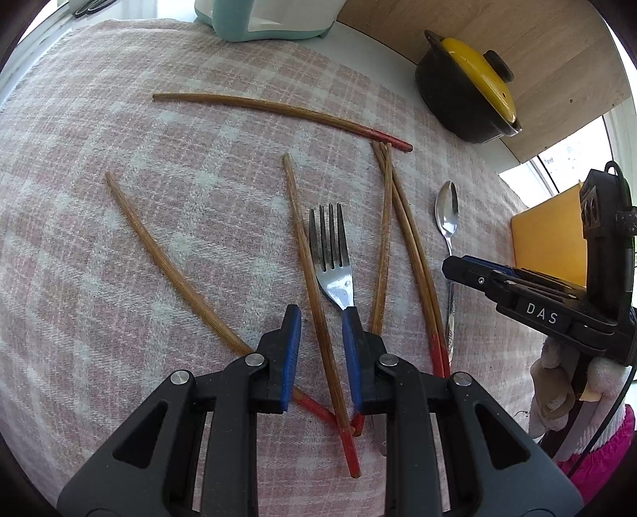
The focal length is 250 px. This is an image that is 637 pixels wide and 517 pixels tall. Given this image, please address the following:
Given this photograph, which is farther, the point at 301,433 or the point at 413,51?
the point at 413,51

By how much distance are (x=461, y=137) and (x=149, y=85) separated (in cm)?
34.4

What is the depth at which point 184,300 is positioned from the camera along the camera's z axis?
0.11 meters

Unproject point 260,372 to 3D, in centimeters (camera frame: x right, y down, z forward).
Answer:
(-1.9, 3.8, 7.0)

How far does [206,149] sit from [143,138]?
0.153 ft

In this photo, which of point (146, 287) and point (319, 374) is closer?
point (146, 287)

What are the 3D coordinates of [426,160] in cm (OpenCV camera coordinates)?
(10.5, -9.0, 21.3)

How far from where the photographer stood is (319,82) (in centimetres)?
18.0

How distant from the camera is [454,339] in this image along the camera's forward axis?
0.591ft

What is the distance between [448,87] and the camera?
0.673ft

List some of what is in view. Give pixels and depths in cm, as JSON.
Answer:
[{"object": "fork", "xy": [332, 254], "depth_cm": 14.7}]

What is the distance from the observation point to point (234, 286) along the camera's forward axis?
0.406ft

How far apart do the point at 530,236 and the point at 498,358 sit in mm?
167

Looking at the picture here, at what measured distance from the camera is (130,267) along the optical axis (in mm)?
102

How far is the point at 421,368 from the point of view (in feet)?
0.53

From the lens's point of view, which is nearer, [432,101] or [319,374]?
[319,374]

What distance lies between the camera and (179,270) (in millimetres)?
114

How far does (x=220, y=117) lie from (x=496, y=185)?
1.158ft
